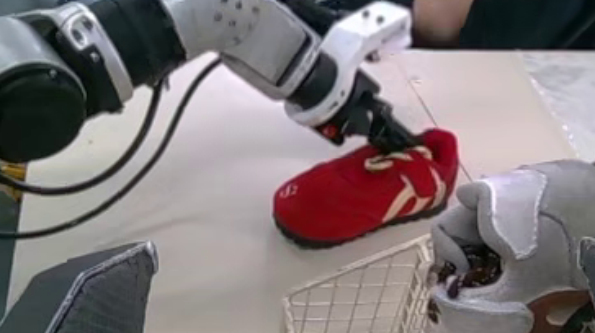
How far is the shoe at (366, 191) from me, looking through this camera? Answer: 49.2 cm
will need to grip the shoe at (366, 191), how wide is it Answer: 6.4 cm
